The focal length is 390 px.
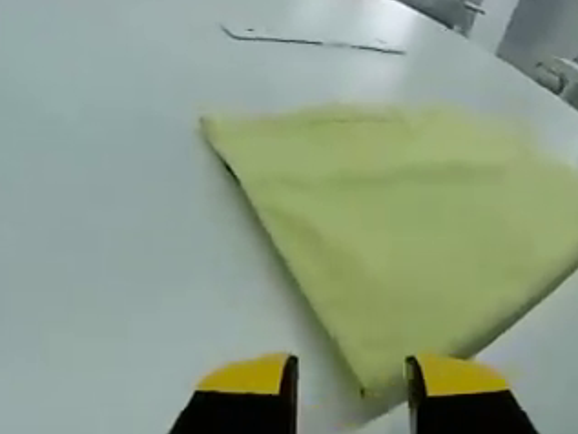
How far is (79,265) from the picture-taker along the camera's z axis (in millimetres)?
167

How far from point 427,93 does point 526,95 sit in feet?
1.118

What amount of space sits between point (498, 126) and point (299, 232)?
0.343m

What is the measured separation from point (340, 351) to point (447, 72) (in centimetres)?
54.5

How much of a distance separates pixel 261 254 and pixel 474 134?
0.292 metres

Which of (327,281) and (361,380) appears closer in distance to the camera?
(361,380)

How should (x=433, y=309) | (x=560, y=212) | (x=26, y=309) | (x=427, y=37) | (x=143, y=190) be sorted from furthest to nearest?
(x=427, y=37), (x=560, y=212), (x=143, y=190), (x=433, y=309), (x=26, y=309)

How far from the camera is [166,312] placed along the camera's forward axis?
16.2 centimetres

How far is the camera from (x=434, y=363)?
101mm

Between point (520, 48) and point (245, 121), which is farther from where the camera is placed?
point (520, 48)

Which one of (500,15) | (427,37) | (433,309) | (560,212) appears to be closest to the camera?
(433,309)

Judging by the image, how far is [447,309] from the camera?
188 mm

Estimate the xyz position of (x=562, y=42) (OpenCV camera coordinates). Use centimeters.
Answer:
(334.8, -217.7, 354.1)

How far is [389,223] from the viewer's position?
0.232 m

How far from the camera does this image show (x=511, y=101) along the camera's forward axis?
0.540 m

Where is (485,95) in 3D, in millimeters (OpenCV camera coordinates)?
(297, -185, 512)

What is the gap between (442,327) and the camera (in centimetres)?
17.8

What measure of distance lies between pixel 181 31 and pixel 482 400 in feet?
1.578

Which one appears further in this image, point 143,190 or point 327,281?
point 143,190

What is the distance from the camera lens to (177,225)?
202mm

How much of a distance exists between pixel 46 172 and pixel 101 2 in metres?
0.442

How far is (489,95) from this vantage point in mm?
518

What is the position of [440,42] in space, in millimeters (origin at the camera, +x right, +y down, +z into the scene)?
(327, -387, 743)
